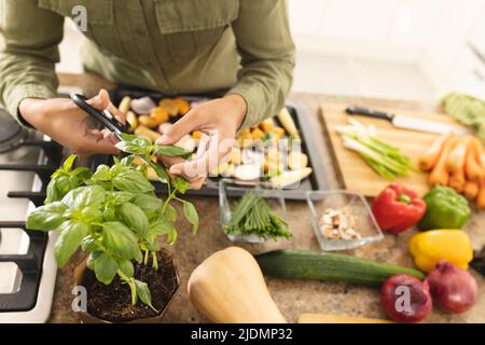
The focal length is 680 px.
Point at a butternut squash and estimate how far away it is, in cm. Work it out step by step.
Pixel: (232, 289)
Opposite edges: (196, 267), (285, 322)
Size in the image = sqrt((285 - 196)**2 + (322 - 267)**2) = 105 px
True size ~ 13.7 cm
Depth = focal length * true size / size in the image = 680 * 13.7 / 105 = 88.7 cm
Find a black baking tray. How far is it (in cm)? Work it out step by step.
Pixel: (212, 182)
Opposite edges: (111, 100), (322, 167)
Size in the image = sqrt((322 - 111)**2 + (167 - 100)**2) = 221 px
True size ~ 38.4 cm
Depth = focal length * true size / size in the image = 680 * 38.4 / 221 = 118.2 cm
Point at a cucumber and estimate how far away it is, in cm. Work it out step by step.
Pixel: (328, 267)
Opposite edges: (254, 257), (423, 276)
Size in the image = sqrt((423 - 254)**2 + (276 - 257)**2) = 170 px
True size ~ 24.9 cm
Depth = focal length * true size / size in the image = 680 * 24.9 / 170 = 99.6 cm
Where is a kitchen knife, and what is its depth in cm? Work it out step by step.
Pixel: (407, 121)
Opposite edges: (346, 109), (470, 133)
Size in the image = sqrt((470 - 346)**2 + (133 - 109)**2) = 126 px
True size ~ 24.9 cm
Depth = focal length * true size / size in the image = 680 * 24.9 / 126 = 134.4 cm
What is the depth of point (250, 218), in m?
1.012
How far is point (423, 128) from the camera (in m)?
1.337
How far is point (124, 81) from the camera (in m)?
1.245
